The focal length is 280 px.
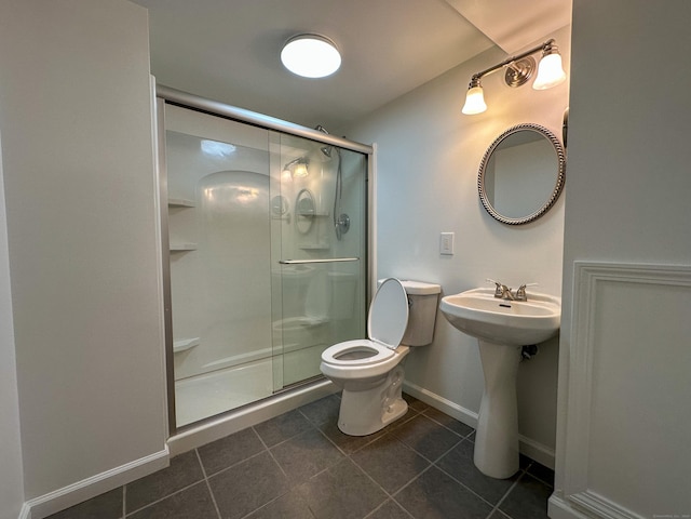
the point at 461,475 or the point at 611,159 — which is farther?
the point at 461,475

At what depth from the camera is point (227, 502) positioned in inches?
46.4

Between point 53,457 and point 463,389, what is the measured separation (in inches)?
78.9

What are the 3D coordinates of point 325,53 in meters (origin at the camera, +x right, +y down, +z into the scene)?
(-0.11, -1.08, 1.46)

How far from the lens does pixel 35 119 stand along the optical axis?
1.06 meters

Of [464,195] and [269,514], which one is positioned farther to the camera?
[464,195]

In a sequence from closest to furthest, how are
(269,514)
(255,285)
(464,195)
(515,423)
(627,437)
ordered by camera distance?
1. (627,437)
2. (269,514)
3. (515,423)
4. (464,195)
5. (255,285)

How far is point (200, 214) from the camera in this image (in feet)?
7.44

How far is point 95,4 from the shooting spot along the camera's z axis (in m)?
1.14

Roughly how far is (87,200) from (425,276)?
181 cm

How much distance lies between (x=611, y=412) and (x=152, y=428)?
1.91 meters

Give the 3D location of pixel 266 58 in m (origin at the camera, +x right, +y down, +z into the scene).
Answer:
(-0.46, -1.16, 1.61)

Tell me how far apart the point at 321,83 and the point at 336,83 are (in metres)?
0.10

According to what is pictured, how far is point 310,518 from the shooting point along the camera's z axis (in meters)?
1.10

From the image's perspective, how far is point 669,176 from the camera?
0.85 metres

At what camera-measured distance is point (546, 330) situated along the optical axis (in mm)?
1111

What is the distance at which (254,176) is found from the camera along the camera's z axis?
245 cm

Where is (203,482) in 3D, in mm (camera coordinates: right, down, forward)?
(-651, 1023, 1277)

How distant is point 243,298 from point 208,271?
378 millimetres

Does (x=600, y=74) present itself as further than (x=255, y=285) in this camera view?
No

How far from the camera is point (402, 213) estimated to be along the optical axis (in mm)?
2033

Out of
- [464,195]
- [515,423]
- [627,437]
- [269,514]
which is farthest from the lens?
[464,195]

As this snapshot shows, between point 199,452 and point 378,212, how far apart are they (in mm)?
1898
